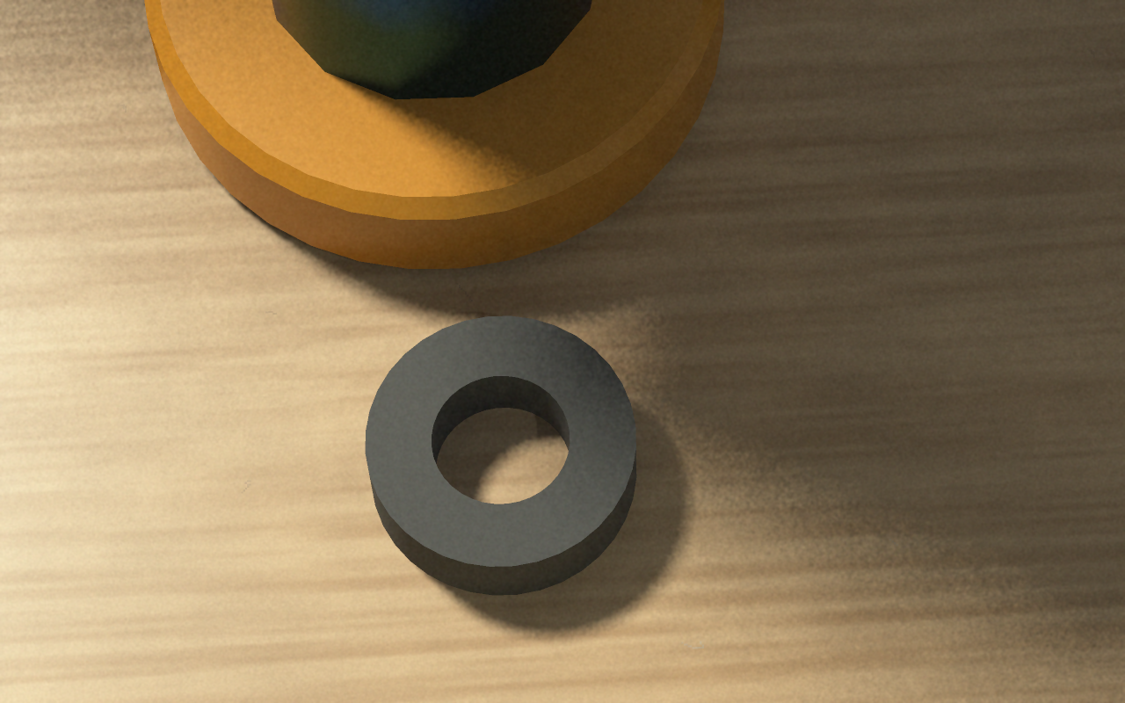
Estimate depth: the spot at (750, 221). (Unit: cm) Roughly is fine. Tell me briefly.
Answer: 88 cm from the camera.
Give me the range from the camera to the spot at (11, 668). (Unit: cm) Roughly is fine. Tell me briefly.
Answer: Around 84 cm.
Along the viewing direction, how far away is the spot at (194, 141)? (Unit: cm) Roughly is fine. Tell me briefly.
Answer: 88 cm.
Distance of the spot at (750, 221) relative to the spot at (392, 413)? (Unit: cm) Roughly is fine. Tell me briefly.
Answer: Estimated: 10 cm.
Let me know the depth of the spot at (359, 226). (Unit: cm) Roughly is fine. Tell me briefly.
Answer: The spot at (359, 226) sits about 86 cm away.
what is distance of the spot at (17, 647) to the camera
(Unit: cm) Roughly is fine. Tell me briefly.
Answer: It's roughly 84 cm from the lens.
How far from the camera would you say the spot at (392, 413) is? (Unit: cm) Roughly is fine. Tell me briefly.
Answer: The depth is 85 cm.
